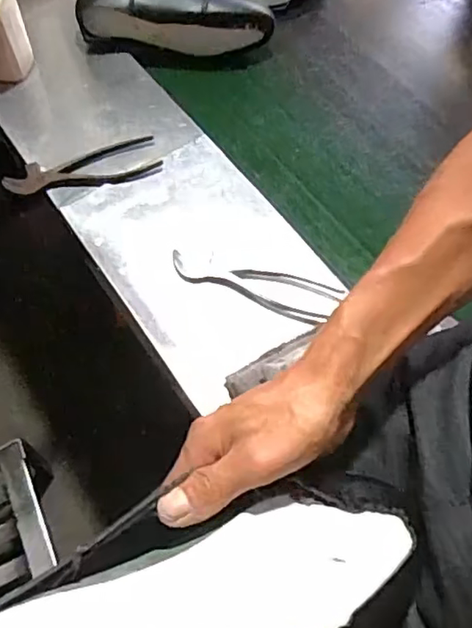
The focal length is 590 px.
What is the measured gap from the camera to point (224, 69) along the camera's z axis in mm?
890

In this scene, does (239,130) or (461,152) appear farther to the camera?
(239,130)

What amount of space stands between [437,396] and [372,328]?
9.0cm

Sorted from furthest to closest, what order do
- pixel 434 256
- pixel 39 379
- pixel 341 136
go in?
1. pixel 39 379
2. pixel 341 136
3. pixel 434 256

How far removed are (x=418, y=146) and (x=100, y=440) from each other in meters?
0.834

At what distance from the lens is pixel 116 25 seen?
79.7cm

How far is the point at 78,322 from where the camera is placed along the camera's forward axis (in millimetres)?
1266

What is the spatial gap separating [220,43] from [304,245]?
0.361 m

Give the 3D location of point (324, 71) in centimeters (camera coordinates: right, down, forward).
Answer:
(14.0, -38.7, 90.3)

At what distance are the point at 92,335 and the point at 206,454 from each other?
0.930 meters

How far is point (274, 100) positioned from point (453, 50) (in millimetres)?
313

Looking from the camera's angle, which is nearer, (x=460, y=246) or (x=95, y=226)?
(x=460, y=246)

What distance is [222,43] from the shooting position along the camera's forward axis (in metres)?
0.844

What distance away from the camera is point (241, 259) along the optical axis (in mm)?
687

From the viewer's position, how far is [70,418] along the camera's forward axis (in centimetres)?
121.6

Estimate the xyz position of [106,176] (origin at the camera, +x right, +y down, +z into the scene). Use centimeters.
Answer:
(-16.7, -17.7, 72.5)

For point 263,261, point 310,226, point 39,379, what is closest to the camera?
point 263,261

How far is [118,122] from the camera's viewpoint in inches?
29.36

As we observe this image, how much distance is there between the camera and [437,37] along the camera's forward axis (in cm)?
96.0

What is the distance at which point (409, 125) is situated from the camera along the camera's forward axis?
0.850 metres

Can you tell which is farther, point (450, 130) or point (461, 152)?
point (450, 130)

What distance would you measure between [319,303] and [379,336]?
0.308m

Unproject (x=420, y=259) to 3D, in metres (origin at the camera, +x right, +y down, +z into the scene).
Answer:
(0.114, -0.036, 0.373)
